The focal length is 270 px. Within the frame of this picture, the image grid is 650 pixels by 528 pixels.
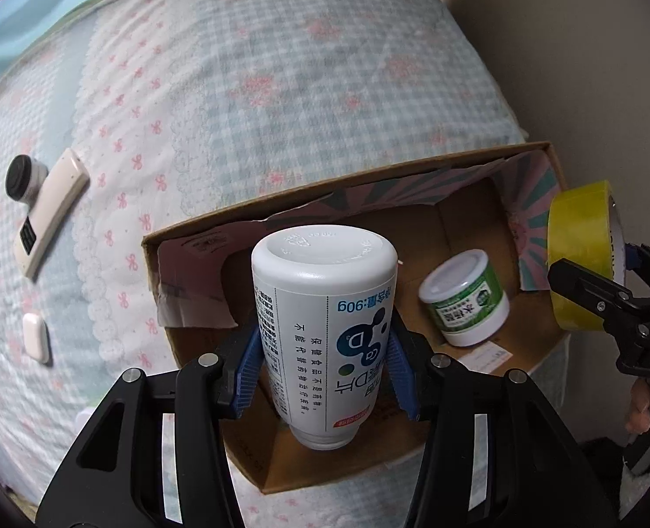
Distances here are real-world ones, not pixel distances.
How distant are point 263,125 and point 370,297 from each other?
0.21m

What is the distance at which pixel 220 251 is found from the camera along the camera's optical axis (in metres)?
0.18

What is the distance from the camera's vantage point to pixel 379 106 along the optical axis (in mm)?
239

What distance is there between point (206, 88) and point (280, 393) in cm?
27.2

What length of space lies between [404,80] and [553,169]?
0.617ft

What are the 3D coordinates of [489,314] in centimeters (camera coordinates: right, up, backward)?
(12.8, -4.2, -18.2)

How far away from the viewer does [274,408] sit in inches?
8.54

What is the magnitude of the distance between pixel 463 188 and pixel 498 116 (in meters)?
0.15

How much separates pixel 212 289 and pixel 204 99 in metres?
0.18

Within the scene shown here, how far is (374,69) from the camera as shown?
0.784 feet

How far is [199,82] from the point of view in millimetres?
209

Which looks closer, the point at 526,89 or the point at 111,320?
the point at 111,320

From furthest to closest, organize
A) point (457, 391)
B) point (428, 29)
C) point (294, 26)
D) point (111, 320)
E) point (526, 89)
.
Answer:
1. point (526, 89)
2. point (428, 29)
3. point (294, 26)
4. point (111, 320)
5. point (457, 391)

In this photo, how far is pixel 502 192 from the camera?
24.1 cm

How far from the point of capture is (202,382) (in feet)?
0.22

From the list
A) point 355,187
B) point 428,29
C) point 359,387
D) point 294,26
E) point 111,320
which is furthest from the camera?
point 428,29

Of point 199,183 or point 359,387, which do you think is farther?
point 199,183

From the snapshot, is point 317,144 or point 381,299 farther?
point 317,144

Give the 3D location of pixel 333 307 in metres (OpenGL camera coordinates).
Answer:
(0.002, -0.012, -0.074)

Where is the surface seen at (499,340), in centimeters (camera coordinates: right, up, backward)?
(15.3, -7.1, -19.7)

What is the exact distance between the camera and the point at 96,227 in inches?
7.71

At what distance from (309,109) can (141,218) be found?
0.621 ft

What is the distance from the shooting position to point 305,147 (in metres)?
0.23
